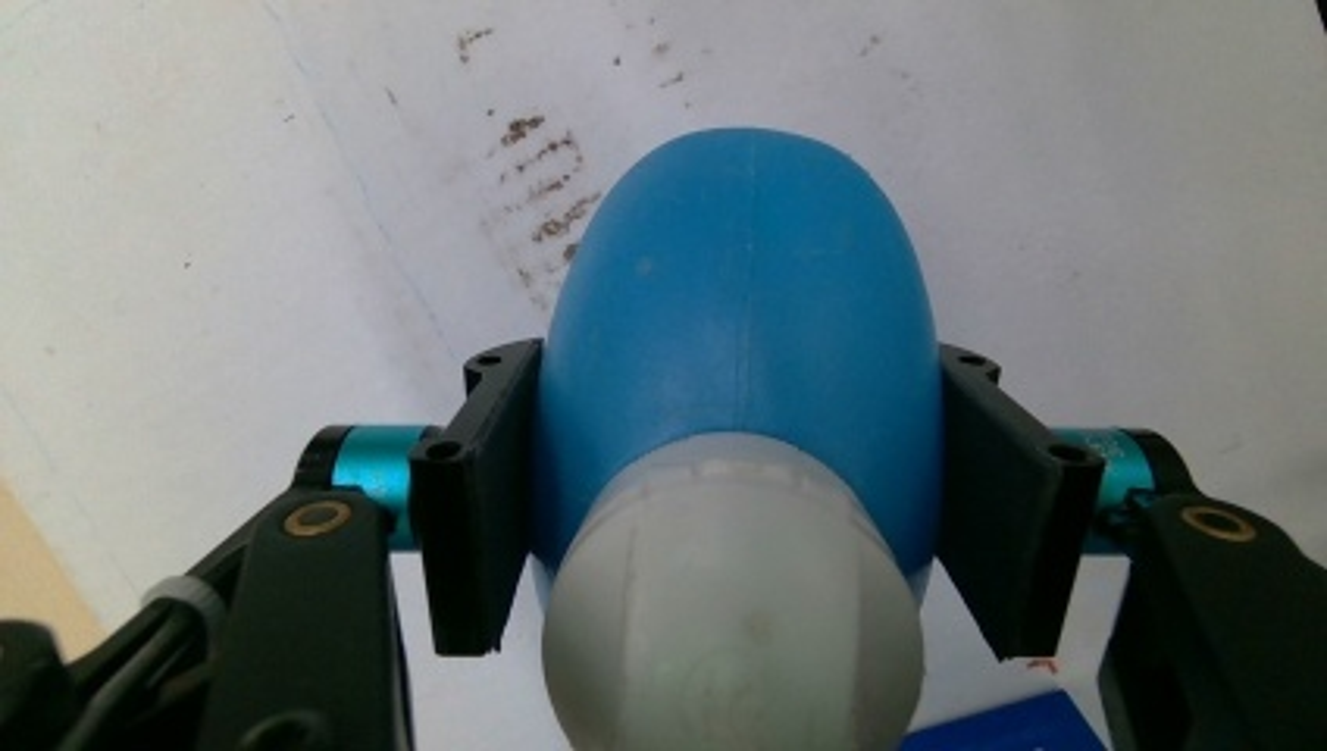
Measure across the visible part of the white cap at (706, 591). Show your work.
Physical size ≈ 3.4 cm
Endpoints: (552, 591), (909, 591)
Apparent size = 909 - 552 = 357 px
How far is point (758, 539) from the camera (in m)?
0.062
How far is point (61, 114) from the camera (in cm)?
24.9
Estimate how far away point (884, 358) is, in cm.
8.9
